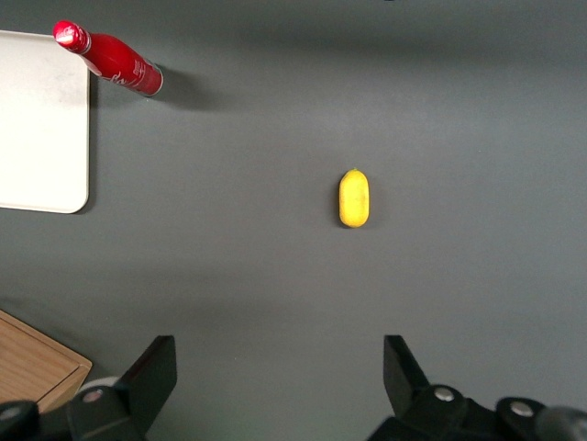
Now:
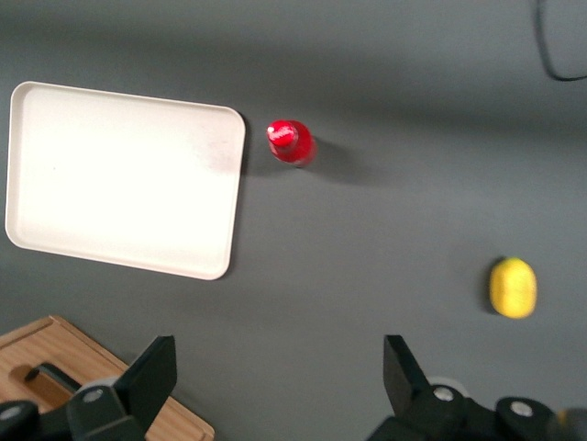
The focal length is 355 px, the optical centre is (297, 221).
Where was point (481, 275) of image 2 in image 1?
[331, 191]
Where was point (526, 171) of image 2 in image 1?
[362, 89]
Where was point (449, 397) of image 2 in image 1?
on the gripper
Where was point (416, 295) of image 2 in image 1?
[272, 215]
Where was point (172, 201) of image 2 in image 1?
[25, 137]
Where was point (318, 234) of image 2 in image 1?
[173, 162]
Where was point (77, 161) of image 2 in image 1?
out of view
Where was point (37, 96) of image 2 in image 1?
out of view
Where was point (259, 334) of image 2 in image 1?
[125, 265]
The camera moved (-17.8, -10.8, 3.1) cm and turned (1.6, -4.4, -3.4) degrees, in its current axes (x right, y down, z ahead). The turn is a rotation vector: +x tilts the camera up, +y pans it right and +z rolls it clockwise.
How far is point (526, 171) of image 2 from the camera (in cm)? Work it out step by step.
In image 1: (362, 89)
Lens distortion: small
Corrected for the turn = (362, 89) rotated by (-1.6, 4.4, 3.4) degrees = (397, 103)
Disparity in x = 397 − 526 = -129 px
Pixels from centre = 397 − 297 = 100 px
Depth = (focal length × move right − pixels from centre × move ahead) ÷ disparity = (355 × (-17.8) − 100 × 3.1) ÷ (-129) = (-6319 − 310) ÷ (-129) = -6629 ÷ (-129) = 51.4 cm
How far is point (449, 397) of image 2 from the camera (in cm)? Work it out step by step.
In image 1: it moves with the camera, so can't triangulate
Depth by eye ≈ 9.2 cm
